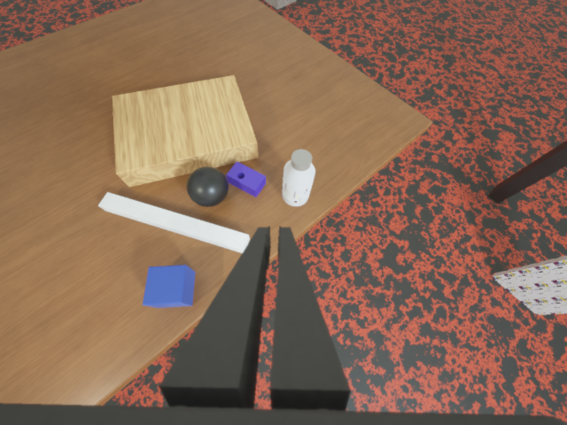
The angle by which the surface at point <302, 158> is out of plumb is 90°.
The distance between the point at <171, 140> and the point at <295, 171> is 24cm.
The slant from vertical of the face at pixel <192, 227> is 90°.
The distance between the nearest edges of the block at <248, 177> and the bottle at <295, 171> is 3cm.
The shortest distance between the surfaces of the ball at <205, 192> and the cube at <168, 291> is 10cm.
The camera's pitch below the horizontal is 65°.
